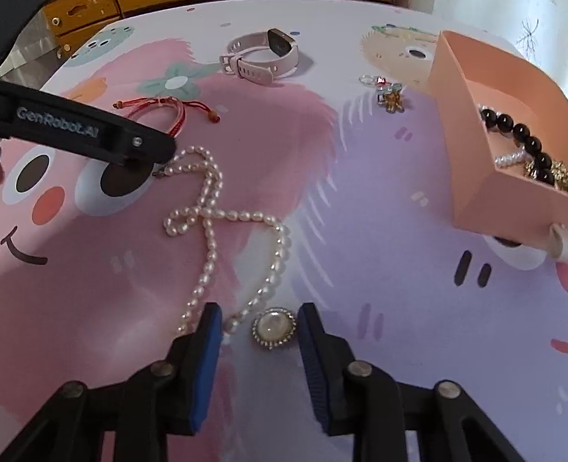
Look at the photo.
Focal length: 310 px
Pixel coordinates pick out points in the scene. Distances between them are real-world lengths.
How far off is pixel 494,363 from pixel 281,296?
4.6 inches.
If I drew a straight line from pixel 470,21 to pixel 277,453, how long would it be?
23.9 inches.
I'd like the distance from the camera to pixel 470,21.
13.7 inches.
